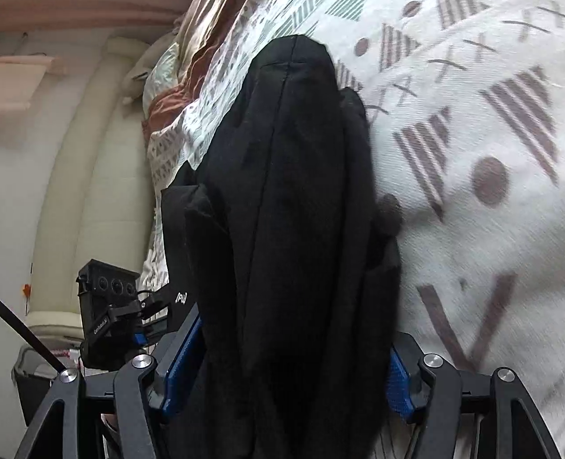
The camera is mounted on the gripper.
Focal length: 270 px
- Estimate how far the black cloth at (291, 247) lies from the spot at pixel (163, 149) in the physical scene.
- 84.0 centimeters
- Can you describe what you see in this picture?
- A bunched-up black cloth sits between two gripper fingers over a pale bed cover printed with dark triangles and dots, with a cream padded surface off to the left.
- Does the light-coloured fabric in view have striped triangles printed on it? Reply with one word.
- Yes
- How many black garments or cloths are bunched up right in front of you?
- There is one black cloth bunched up in front of you.
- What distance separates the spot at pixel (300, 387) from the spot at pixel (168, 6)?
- 166.9 centimeters
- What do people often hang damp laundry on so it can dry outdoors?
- A clothesline
